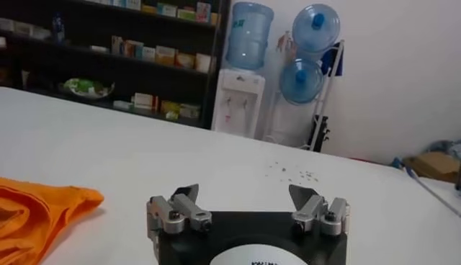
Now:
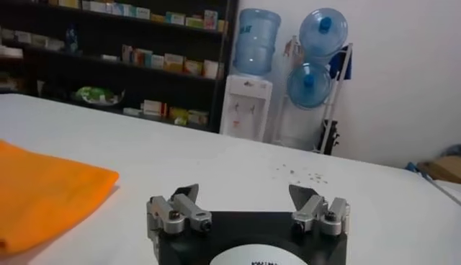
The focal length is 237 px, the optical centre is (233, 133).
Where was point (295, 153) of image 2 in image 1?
[287, 151]
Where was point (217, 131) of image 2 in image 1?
[209, 126]
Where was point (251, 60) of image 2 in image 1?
[243, 54]
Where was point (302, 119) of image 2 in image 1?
[294, 114]
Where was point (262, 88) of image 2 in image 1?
[254, 83]
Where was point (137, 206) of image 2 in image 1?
[132, 205]
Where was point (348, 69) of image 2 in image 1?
[340, 66]
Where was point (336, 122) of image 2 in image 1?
[326, 118]
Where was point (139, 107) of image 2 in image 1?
[130, 100]
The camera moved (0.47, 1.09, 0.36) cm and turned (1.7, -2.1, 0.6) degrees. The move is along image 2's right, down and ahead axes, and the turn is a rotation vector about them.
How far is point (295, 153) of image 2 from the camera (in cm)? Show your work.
Same point in image 1: (287, 151)
Lens distortion: small
Corrected for the turn = (287, 151) rotated by (-1.7, 2.1, -0.6) degrees = (297, 158)
Disparity in y = 158 - 153 = 5 px, too small to triangulate
Estimated depth ~ 60.7 cm
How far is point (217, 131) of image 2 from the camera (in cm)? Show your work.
Same point in image 1: (209, 126)
Lens distortion: small
Corrected for the turn = (209, 126) rotated by (-1.7, 2.1, -0.6) degrees = (218, 133)
Disparity in y = 133 - 131 = 2 px, too small to triangulate
Estimated depth ~ 183.3 cm
